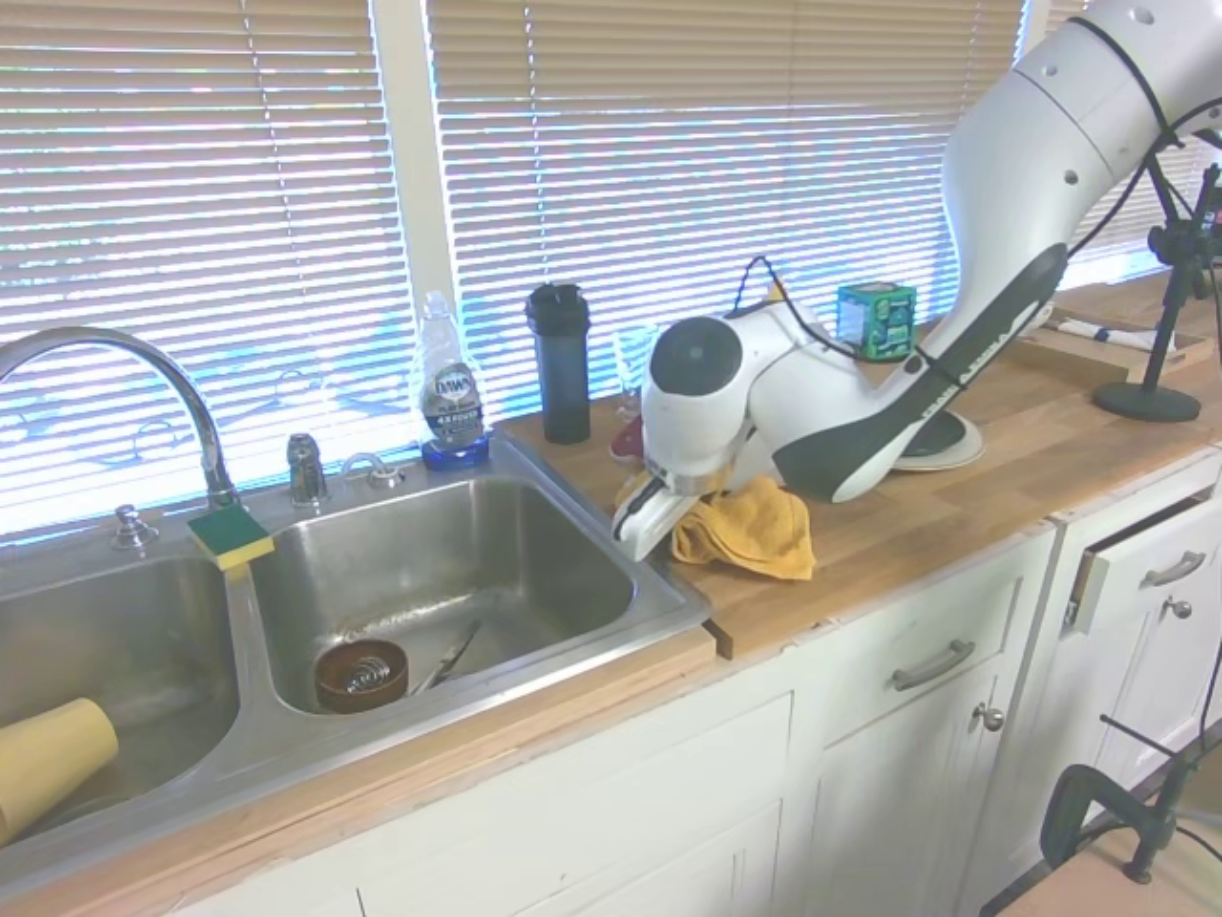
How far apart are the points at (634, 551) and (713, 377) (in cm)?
23.4
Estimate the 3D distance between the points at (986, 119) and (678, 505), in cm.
41.2
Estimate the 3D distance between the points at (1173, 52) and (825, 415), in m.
0.305
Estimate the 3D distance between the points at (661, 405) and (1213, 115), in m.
0.408
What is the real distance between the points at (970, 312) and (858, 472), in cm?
14.0
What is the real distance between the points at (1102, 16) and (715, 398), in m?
0.345
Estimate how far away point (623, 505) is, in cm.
71.9
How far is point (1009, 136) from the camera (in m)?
0.507
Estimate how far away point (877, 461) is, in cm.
58.6
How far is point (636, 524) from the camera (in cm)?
71.1
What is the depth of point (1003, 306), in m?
0.525
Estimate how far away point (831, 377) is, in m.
0.600
